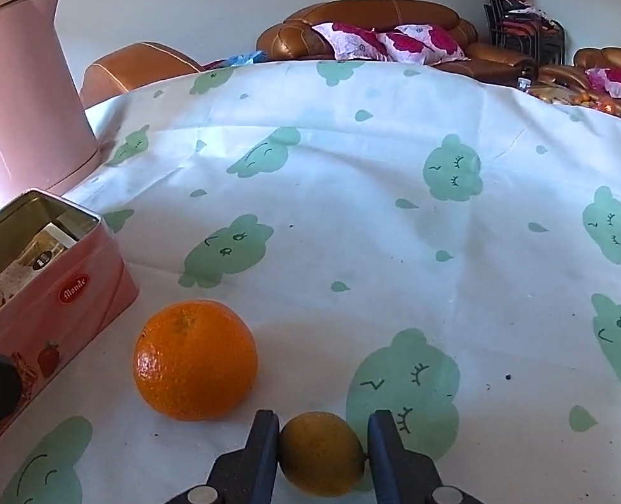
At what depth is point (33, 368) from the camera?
5.72 inches

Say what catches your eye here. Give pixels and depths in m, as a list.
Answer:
- large orange [196, 359]: 0.120 m
- small yellow-orange fruit [322, 456]: 0.097 m
- pink tin [63, 291]: 0.154 m

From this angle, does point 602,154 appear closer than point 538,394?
No

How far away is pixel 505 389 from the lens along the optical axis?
129 millimetres

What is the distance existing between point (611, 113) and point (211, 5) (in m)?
2.331

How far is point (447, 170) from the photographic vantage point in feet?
0.868

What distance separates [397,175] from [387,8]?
9.803 feet

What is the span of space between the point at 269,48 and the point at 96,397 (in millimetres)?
2568

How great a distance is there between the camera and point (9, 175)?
0.991ft

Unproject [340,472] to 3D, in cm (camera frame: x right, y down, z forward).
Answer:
(0.8, 6.1, 9.6)

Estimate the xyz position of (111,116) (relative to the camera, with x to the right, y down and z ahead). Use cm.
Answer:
(-24.0, -17.5, 41.2)

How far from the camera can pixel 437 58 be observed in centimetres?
234.2

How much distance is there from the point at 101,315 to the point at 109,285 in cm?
1.6

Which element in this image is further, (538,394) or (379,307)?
(379,307)

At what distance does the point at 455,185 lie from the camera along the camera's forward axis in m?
0.252

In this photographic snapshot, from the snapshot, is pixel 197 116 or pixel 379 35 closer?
pixel 197 116

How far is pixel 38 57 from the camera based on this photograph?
27.3 cm

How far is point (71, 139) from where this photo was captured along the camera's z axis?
336mm
